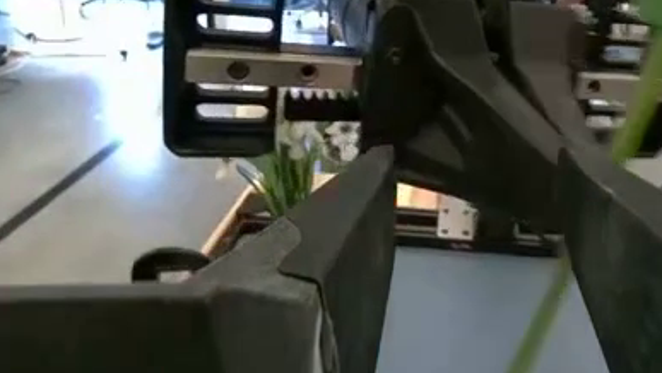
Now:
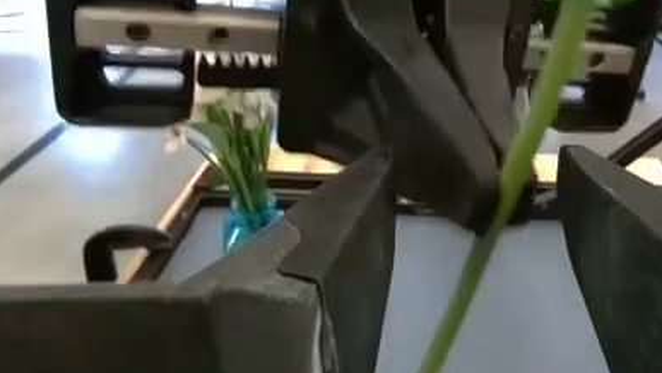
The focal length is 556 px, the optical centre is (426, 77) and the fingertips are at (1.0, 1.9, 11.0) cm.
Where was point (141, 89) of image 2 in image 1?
[228, 121]
